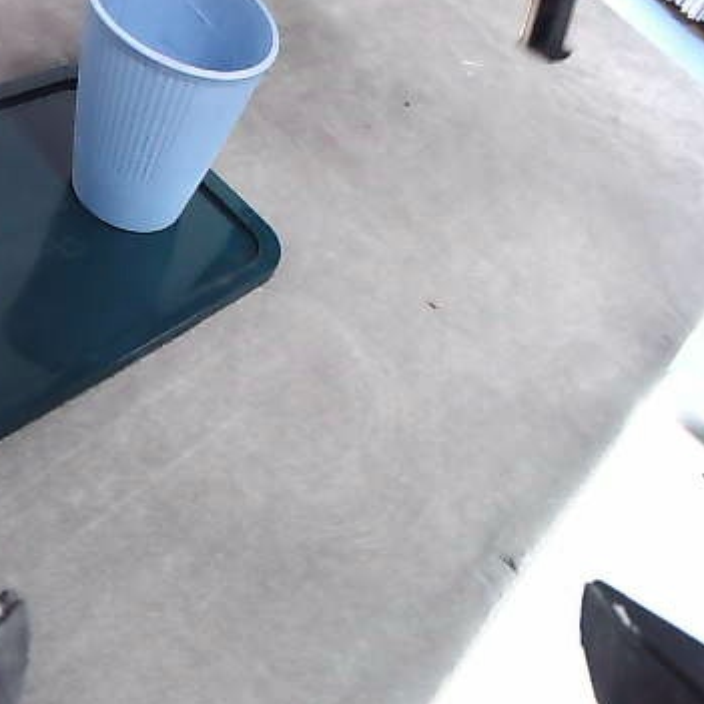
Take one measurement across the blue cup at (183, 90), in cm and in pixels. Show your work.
Real size ≈ 7.4 cm
Edge pixels: (78, 83), (250, 96)
Size in the image = √((250 - 78)² + (96 - 83)²) = 172 px
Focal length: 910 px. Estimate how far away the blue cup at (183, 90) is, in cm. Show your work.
Depth = focal length · real size / size in the image = 910 · 7.4 / 172 = 39.2 cm
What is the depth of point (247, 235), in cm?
48.0
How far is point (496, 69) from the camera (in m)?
0.714
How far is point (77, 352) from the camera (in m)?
0.393
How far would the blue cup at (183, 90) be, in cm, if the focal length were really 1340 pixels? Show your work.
Depth = focal length · real size / size in the image = 1340 · 7.4 / 172 = 57.7 cm
